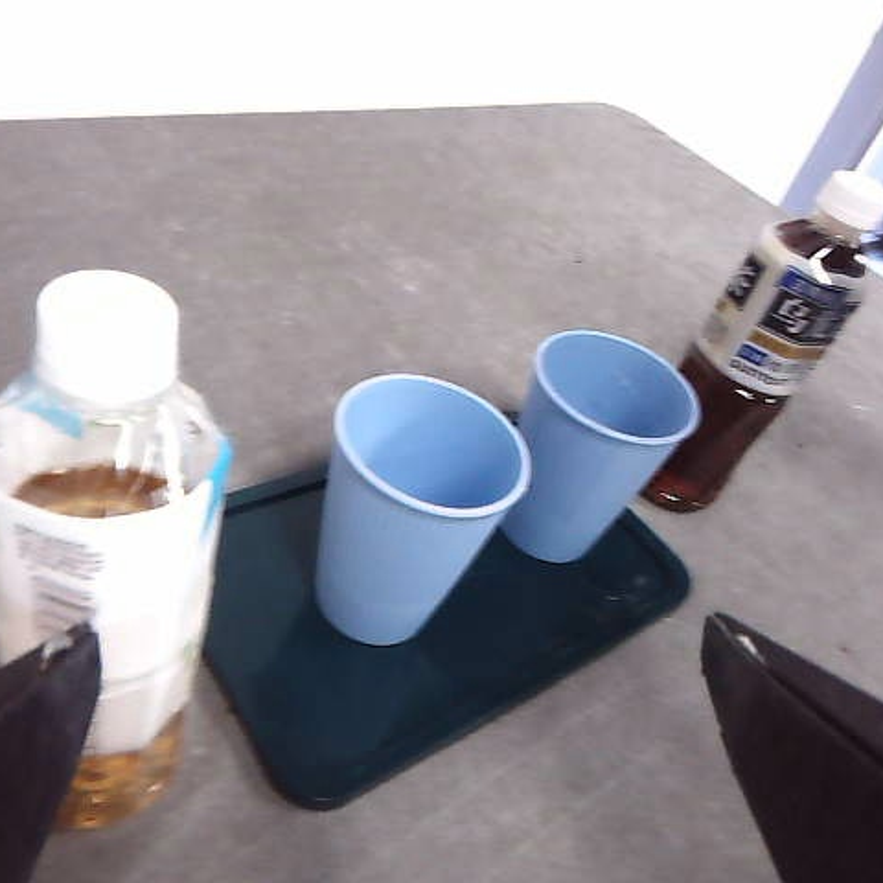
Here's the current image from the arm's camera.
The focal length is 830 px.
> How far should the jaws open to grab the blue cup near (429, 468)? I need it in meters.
Looks like 0.075 m.
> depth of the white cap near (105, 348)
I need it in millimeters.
I'd estimate 185 mm.
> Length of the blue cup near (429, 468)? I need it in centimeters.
About 12.0 cm, I think.
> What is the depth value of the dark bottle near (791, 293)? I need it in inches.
Roughly 15.7 in from the viewpoint.
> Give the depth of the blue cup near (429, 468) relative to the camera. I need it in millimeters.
Approximately 395 mm.
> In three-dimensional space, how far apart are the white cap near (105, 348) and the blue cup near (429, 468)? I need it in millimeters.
Roughly 226 mm in a straight line.
